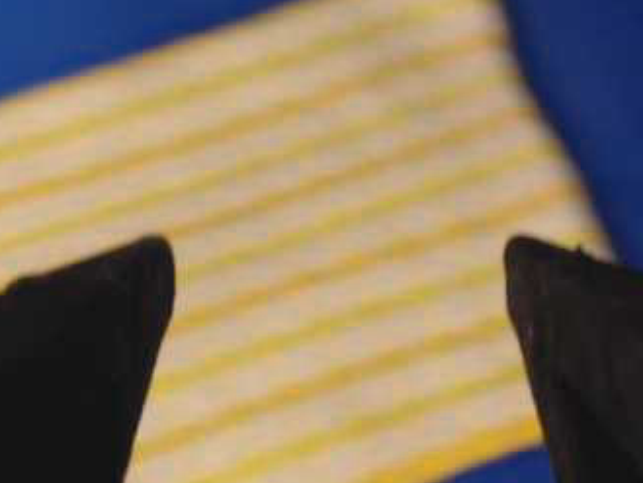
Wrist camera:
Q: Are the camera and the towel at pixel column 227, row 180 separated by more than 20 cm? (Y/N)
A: Y
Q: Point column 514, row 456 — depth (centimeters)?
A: 30.3
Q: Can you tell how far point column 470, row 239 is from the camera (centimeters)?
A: 32.6
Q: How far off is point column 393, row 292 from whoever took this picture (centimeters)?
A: 32.0
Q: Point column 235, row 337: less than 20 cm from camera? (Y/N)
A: N
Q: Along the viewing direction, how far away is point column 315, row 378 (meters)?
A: 0.312
